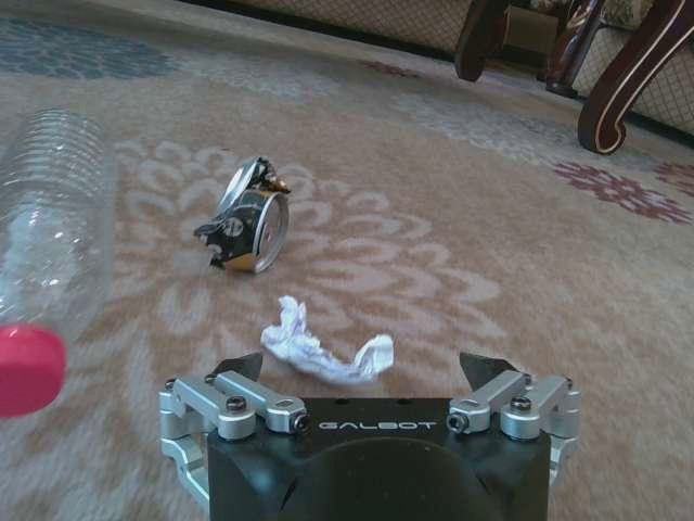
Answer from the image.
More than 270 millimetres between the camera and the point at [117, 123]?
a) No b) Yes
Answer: b) Yes
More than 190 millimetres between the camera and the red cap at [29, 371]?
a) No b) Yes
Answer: a) No
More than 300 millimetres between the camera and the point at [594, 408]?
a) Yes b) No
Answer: b) No
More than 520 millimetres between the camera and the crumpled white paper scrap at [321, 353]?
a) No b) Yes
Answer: a) No
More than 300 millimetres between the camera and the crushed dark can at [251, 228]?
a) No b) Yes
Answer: a) No
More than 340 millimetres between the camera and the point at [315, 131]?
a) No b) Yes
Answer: b) Yes
